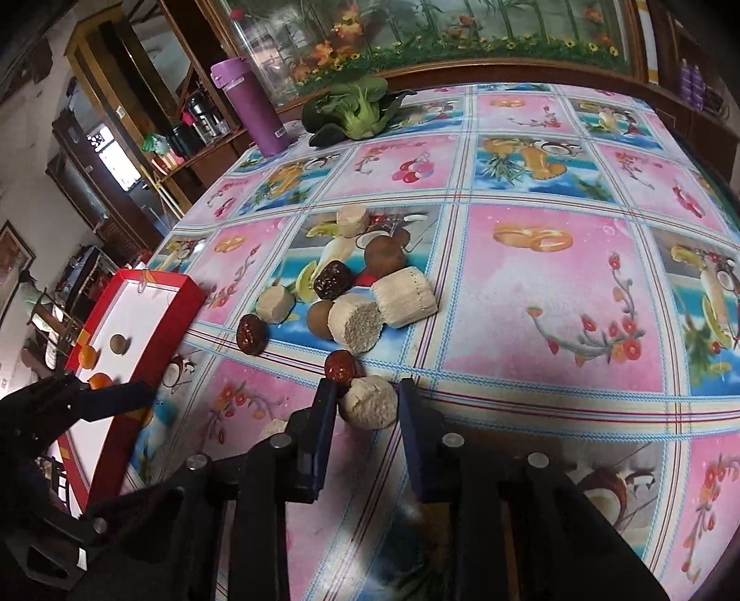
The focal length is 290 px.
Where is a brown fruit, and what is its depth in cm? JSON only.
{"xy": [384, 255], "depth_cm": 15.7}
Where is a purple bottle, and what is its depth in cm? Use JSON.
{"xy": [250, 92], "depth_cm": 34.9}
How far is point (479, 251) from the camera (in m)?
0.161
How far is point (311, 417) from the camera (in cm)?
9.0
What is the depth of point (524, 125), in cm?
24.4
